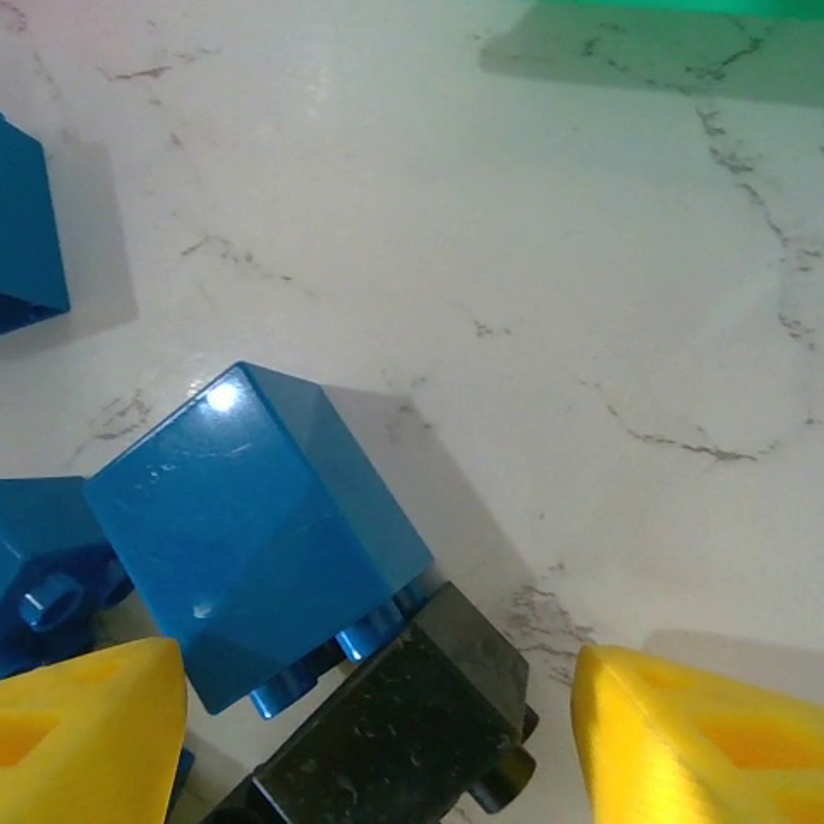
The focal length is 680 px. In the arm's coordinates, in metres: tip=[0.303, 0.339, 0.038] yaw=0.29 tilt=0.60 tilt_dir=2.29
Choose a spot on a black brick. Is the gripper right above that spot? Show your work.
Black brick: pixel (419, 764)
Going straight down, the gripper lands at: (380, 678)
Gap right in the image ≈ 0.007 m
Gap up in the image ≈ -0.008 m
Image right, in the arm's axes = (cos(yaw), sin(yaw)) = (cos(0.29), sin(0.29)) = (0.958, 0.286)
Image up, in the arm's axes = (-sin(yaw), cos(yaw)) = (-0.286, 0.958)
Move = gap right * image right + gap up * image up = 0.007 * (0.958, 0.286) + (-0.008) * (-0.286, 0.958) = (0.009, -0.006) m
Target = tip + move = (0.303, 0.339) + (0.009, -0.006) = (0.312, 0.333) m
Length of the move = sqrt(0.009^2 + (-0.006)^2) = 0.011 m
Lined up (within 0.02 m)? 0.011 < 0.02, so yes
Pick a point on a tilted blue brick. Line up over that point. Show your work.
Tilted blue brick: pixel (256, 533)
Going straight down, the gripper lands at: (380, 678)
Gap right in the image ≈ -0.015 m
Gap up in the image ≈ 0.020 m
Image right, in the arm's axes = (cos(yaw), sin(yaw)) = (cos(0.29), sin(0.29)) = (0.958, 0.286)
Image up, in the arm's axes = (-sin(yaw), cos(yaw)) = (-0.286, 0.958)
Move = gap right * image right + gap up * image up = -0.015 * (0.958, 0.286) + 0.020 * (-0.286, 0.958) = (-0.020, 0.015) m
Target = tip + move = (0.303, 0.339) + (-0.020, 0.015) = (0.283, 0.354) m
Length of the move = sqrt((-0.020)^2 + 0.015^2) = 0.025 m
Lined up before the move (within 0.02 m)? 0.025 >= 0.02, so no
